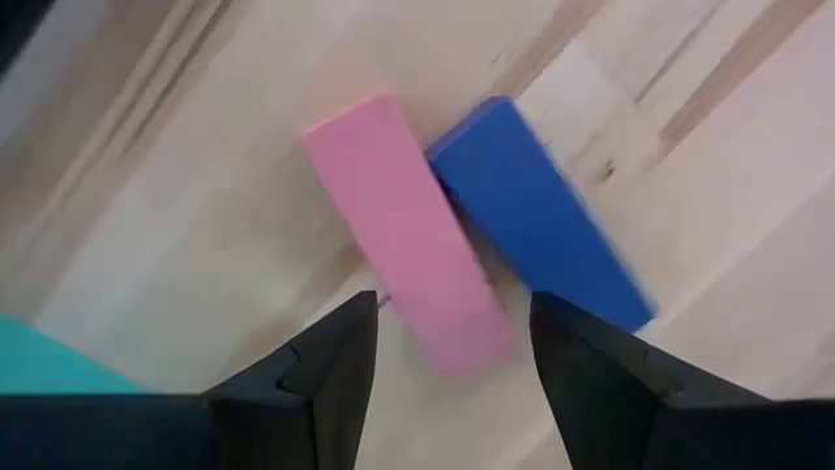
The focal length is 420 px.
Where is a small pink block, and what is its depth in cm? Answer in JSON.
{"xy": [363, 150], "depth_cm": 9.2}
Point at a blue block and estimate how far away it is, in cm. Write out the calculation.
Position in the image: (491, 163)
Edge pixels: (503, 256), (578, 203)
Size in pixels = sqrt((578 - 503)^2 + (256 - 203)^2) = 92 px
Real size: about 2.2 cm
Depth = focal length * real size / size in pixels = 420 * 2.2 / 92 = 10.0 cm
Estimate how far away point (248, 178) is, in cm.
10.5
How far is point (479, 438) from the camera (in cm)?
13.5
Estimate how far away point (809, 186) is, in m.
0.121
